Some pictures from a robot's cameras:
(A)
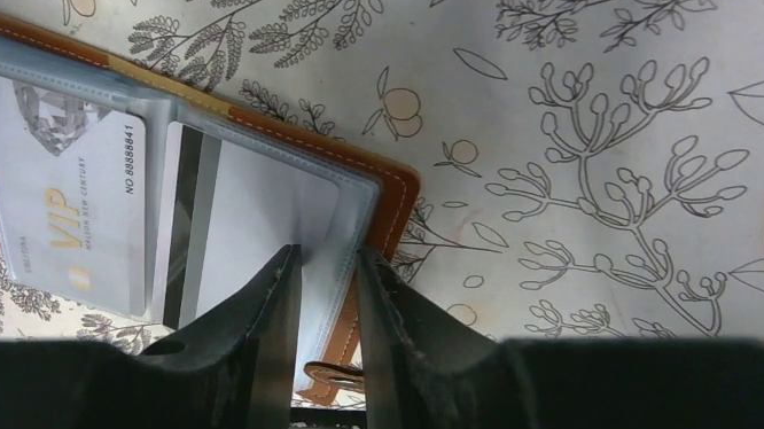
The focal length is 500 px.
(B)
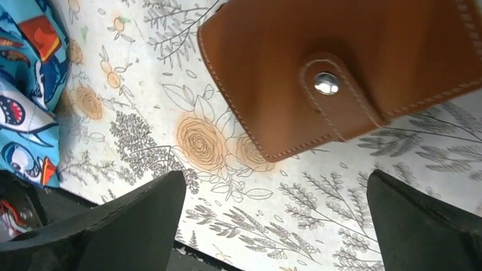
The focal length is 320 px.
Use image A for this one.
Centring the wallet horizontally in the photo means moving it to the right.
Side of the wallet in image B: right.
